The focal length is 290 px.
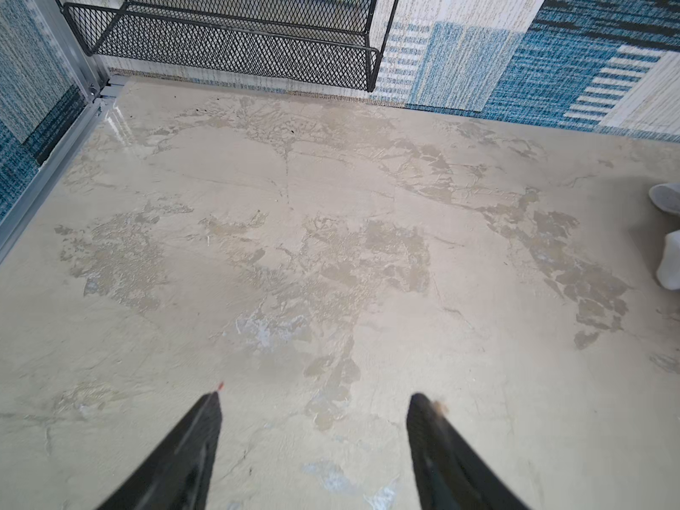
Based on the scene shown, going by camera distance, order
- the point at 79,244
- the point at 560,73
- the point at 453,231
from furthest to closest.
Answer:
the point at 560,73 → the point at 453,231 → the point at 79,244

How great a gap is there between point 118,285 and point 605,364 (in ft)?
1.544

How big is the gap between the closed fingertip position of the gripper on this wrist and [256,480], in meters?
0.161

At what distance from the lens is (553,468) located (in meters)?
0.250

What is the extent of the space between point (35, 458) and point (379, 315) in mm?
283

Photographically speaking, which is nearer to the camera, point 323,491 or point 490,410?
point 323,491

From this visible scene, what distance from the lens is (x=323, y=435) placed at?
0.748 feet

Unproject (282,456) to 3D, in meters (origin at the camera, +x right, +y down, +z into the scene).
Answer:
(-0.045, 0.142, 0.216)

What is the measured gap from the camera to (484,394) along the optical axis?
26.8cm

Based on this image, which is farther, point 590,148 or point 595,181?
point 590,148

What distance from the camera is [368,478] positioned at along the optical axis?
221 mm

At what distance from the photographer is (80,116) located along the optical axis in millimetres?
379

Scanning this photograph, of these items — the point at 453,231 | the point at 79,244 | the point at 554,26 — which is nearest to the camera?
the point at 79,244

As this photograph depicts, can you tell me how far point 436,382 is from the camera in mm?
264

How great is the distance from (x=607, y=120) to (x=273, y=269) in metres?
0.626

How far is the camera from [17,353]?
21.2cm

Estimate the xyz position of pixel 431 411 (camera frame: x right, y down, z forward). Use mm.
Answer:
(26, 43, 88)

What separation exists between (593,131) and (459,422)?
56.9 cm

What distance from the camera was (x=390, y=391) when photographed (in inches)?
9.97

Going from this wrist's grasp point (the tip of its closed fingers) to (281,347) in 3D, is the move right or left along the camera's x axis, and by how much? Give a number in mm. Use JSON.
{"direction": "left", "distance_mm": 44}

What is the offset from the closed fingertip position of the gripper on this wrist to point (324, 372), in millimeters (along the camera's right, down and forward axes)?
(-5, 46, 156)

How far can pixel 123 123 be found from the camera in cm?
35.3

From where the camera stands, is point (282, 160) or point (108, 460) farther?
point (282, 160)

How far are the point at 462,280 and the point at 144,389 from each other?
31.4 cm

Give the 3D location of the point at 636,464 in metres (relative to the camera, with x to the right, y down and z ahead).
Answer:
(0.240, 0.159, 0.264)

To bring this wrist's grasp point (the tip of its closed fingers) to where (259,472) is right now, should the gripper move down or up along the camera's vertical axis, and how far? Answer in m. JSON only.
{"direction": "down", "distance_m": 0.101}

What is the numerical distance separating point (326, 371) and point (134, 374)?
15.9 cm
